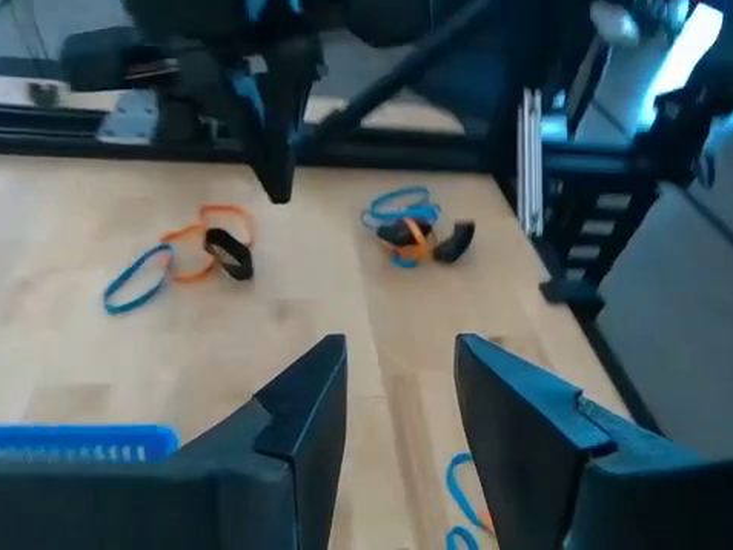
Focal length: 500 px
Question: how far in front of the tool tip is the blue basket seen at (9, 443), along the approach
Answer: 0.106m.

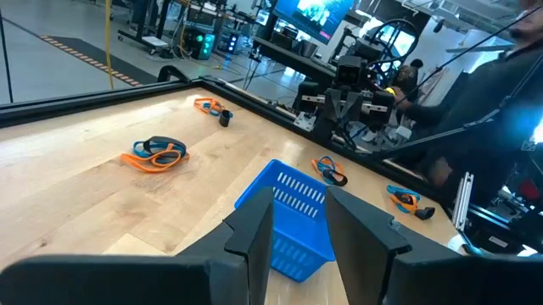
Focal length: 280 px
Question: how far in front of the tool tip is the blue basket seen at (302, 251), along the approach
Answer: 0.126m.

